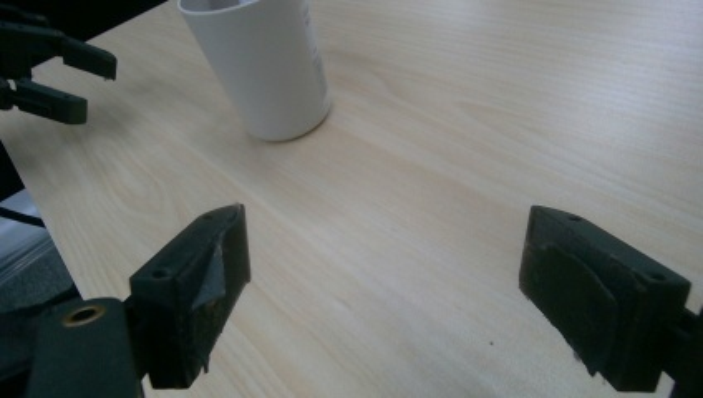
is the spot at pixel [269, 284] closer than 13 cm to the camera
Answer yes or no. No.
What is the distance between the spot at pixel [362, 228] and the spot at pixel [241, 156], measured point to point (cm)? ~11.8 cm.
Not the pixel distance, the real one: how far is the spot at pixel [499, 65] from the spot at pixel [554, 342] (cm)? ~21.3 cm.
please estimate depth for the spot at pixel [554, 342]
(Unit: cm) ~15.2 cm.
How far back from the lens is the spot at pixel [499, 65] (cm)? ~28.2 cm.
